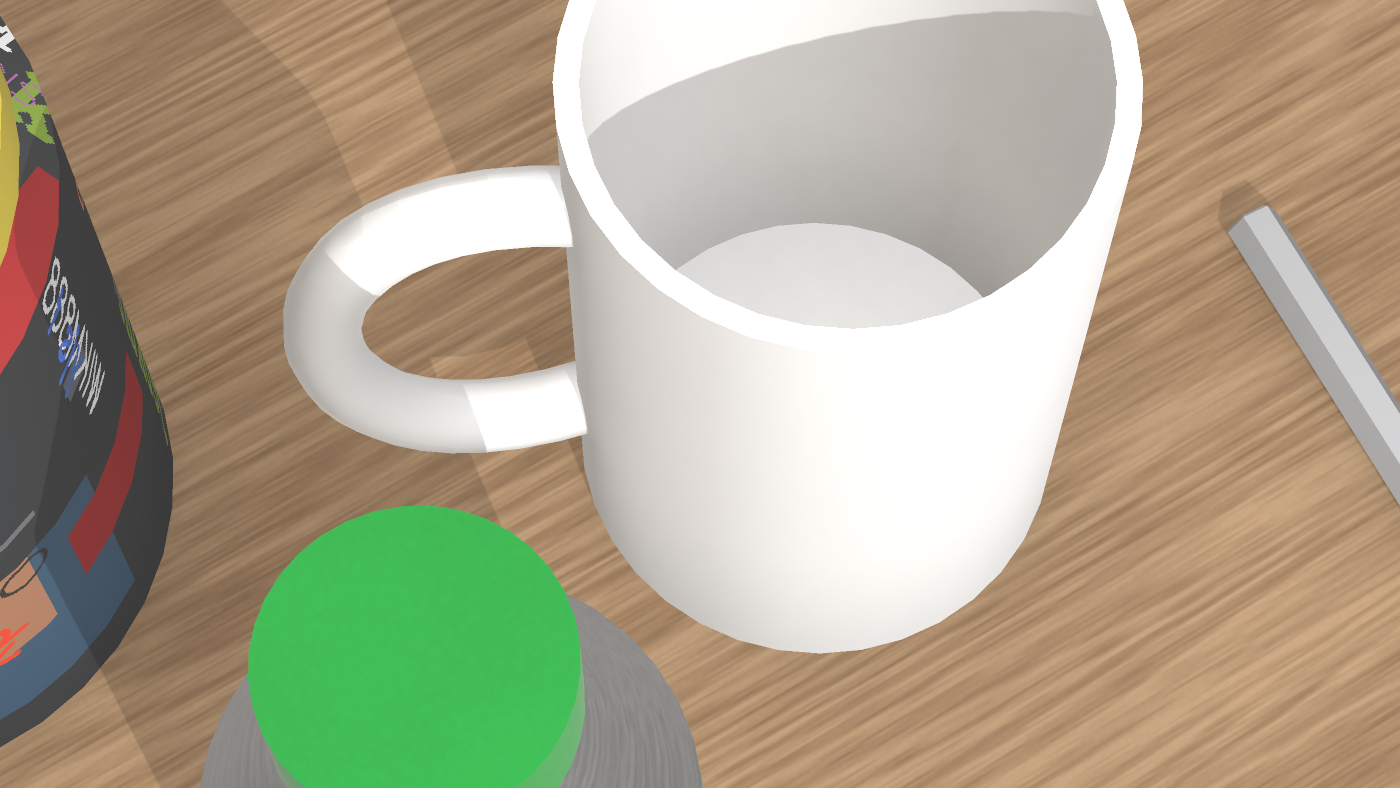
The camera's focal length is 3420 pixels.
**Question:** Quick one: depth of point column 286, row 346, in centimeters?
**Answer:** 42.9 cm or so.

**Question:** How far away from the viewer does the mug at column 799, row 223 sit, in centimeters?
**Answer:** Close to 50.0 cm.

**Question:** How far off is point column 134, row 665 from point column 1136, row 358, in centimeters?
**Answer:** Straight line: 15.0 cm.

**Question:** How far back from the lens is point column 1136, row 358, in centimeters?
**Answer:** That's 49.7 cm.

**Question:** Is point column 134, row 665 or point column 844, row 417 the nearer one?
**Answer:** Point column 844, row 417 is in front.

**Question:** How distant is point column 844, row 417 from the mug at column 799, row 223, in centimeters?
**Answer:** Around 10.7 cm, point to point.

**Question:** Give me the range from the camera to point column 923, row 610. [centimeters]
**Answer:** Close to 47.2 cm.

